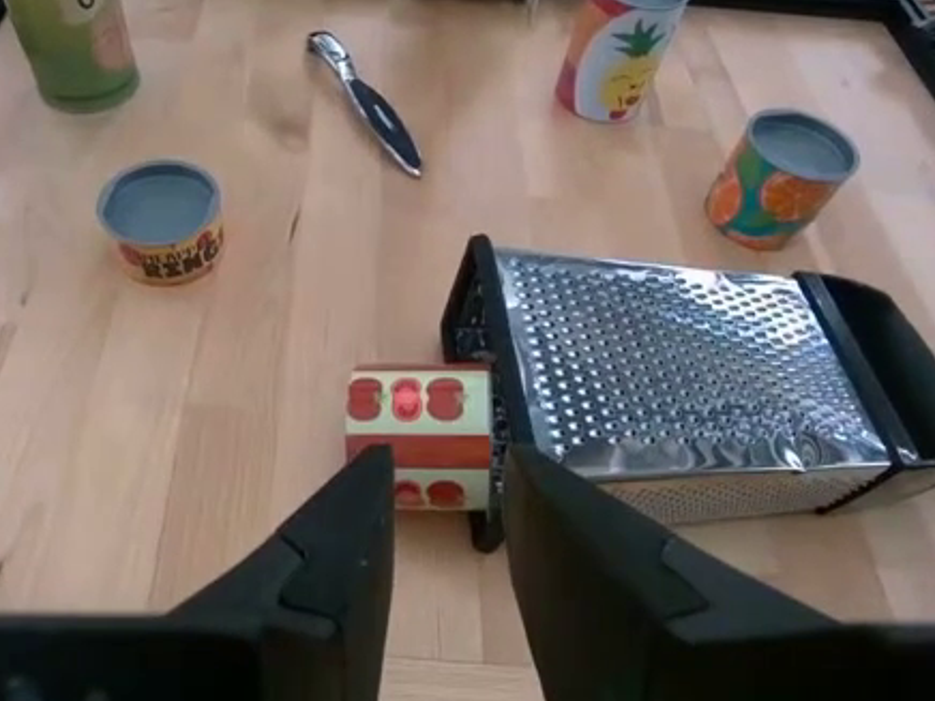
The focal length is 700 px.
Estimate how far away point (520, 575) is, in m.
0.095
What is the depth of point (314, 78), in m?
0.494
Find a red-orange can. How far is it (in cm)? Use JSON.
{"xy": [419, 429], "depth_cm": 27.4}
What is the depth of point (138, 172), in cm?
38.4
